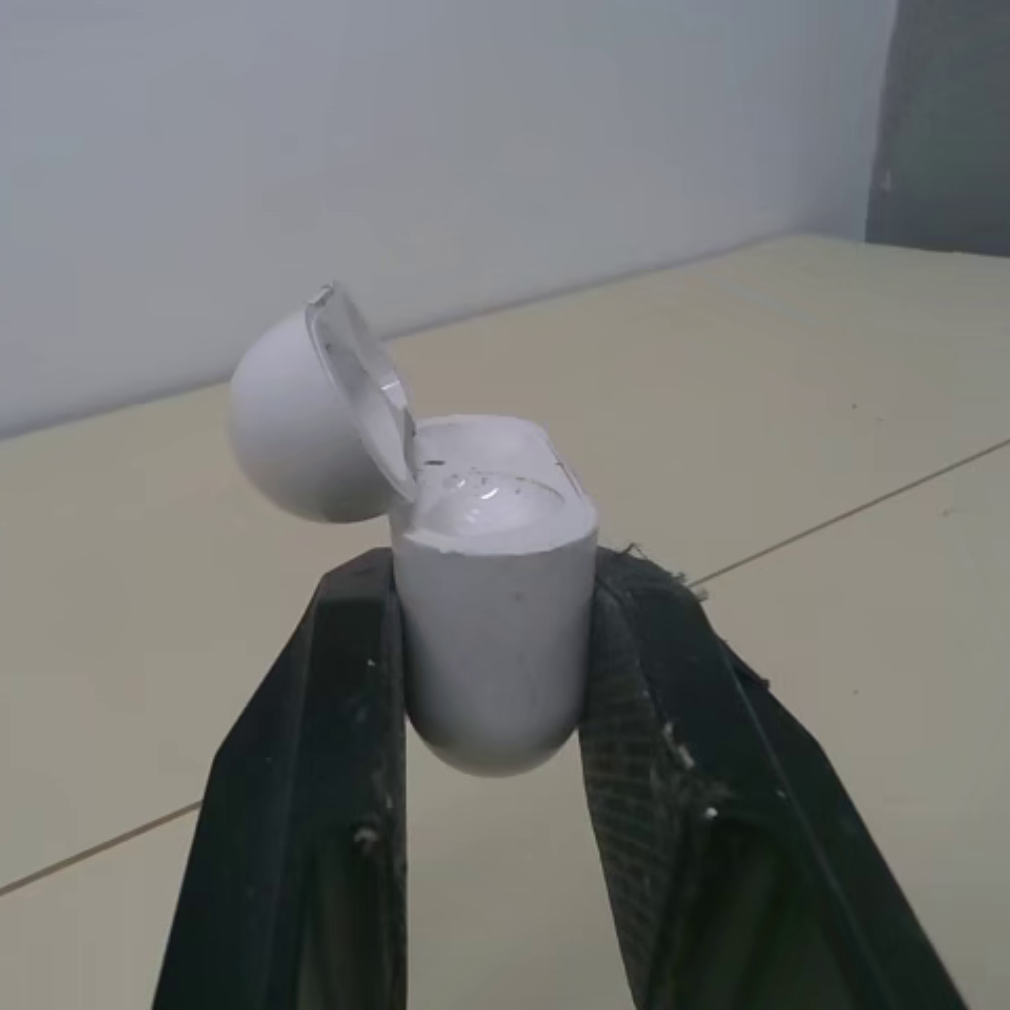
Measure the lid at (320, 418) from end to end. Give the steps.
Actual size ≈ 2.0 cm
Opposite edges: (263, 334), (384, 512)
Apparent size = sqrt((384 - 263)^2 + (512 - 334)^2) = 215 px
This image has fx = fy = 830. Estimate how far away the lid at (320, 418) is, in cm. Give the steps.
Distance from the camera = focal length * actual size / apparent size = 830 * 2.0 / 215 = 7.7 cm
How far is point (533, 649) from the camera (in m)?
0.077
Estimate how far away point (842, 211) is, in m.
0.868
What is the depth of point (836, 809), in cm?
6.1
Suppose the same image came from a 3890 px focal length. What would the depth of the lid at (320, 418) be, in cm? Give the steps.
Distance from the camera = focal length * actual size / apparent size = 3890 * 2.0 / 215 = 36.2 cm
